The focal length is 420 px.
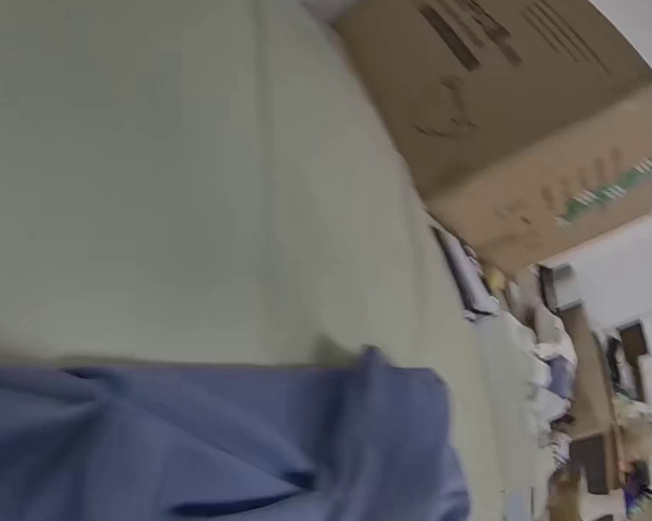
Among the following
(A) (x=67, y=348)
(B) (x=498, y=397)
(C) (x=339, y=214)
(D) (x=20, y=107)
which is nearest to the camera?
(A) (x=67, y=348)

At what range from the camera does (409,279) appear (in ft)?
1.64

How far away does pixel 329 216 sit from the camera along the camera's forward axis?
1.281 ft

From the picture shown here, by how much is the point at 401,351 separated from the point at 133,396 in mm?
300

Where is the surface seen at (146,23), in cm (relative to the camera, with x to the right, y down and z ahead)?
(-13.5, -21.9, 31.3)

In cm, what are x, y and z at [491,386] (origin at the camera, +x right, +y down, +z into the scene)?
(27.9, 18.5, 64.1)

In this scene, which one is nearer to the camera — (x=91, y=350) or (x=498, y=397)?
(x=91, y=350)

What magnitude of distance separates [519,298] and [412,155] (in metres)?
0.57

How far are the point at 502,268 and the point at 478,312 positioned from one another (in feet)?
1.31

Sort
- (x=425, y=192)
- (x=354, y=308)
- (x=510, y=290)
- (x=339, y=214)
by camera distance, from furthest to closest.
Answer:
(x=510, y=290) > (x=425, y=192) > (x=339, y=214) > (x=354, y=308)

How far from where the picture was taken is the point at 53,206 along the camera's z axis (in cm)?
16.6

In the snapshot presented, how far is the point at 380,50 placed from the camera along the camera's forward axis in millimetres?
867

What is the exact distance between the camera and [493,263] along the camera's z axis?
3.298 feet

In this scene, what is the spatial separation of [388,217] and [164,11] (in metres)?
0.34

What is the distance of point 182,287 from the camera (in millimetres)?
209

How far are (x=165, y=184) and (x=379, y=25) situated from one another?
84.7cm

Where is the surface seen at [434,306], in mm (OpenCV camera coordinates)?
(142, 54, 543)

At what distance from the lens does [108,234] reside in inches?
7.29

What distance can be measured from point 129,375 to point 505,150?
676 mm

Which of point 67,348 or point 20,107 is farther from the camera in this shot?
point 20,107

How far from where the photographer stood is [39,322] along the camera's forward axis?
0.14 meters

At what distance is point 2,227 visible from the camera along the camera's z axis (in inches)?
5.54

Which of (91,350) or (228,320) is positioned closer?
(91,350)
